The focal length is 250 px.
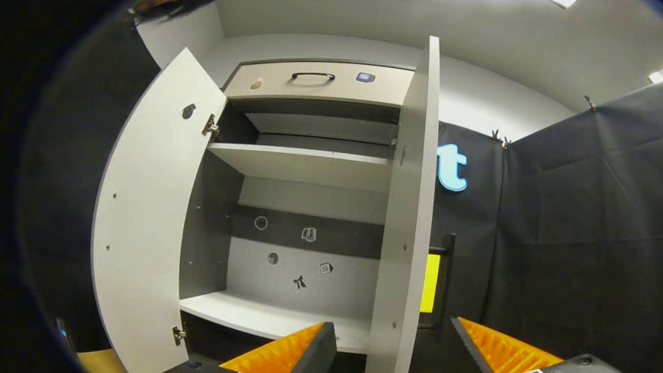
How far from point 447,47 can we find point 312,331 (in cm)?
254.4

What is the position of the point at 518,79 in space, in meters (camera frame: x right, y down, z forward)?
(1.799, -1.359, 1.793)

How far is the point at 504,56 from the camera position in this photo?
161.2 cm

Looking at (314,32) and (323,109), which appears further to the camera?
(314,32)

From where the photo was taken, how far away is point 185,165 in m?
0.492

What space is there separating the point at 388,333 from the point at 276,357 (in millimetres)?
200

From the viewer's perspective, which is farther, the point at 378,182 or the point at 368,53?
the point at 368,53

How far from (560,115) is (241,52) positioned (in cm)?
328.8

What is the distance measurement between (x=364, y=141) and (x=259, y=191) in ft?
1.281

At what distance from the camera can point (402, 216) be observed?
0.937 ft

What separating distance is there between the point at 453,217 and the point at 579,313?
0.759 m

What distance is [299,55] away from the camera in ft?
6.191

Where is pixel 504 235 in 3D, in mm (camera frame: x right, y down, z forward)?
(836, 262, 962)

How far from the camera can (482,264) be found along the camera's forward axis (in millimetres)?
971

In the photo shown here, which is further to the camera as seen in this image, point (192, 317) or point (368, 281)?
point (368, 281)

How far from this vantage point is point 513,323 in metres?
0.691

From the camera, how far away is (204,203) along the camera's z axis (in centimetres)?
59.9

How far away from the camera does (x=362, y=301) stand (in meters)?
0.684

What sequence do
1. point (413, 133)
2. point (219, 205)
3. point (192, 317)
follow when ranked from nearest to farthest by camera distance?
point (413, 133)
point (192, 317)
point (219, 205)

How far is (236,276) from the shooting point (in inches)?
28.64

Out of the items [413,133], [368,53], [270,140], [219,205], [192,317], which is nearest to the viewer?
[413,133]

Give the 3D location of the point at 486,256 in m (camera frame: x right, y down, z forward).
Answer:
(0.746, 0.379, 0.984)

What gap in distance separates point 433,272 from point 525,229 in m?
0.487
